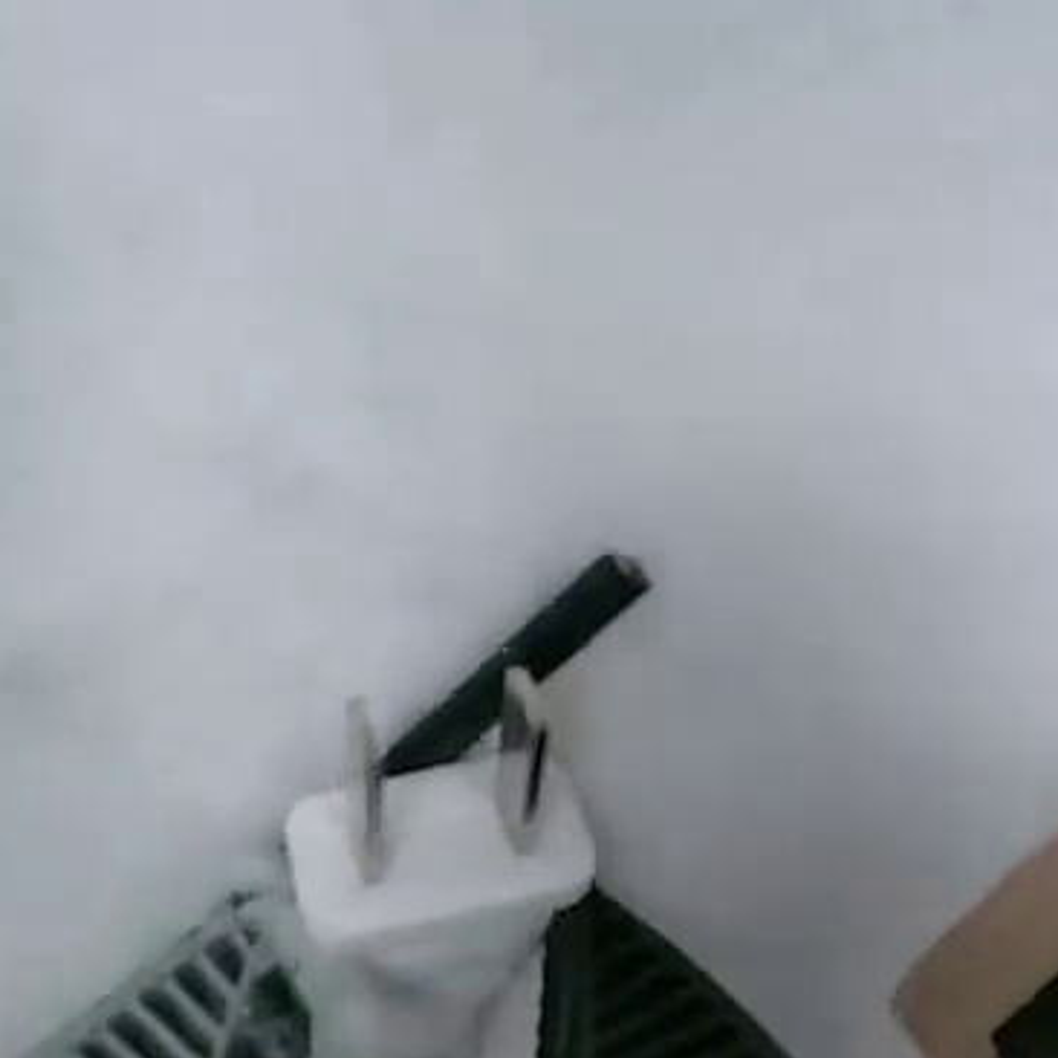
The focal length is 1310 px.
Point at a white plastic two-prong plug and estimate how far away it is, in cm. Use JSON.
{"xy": [435, 874], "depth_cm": 10.8}
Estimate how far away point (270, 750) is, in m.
0.117
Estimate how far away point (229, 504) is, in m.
0.101
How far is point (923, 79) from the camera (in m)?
0.082
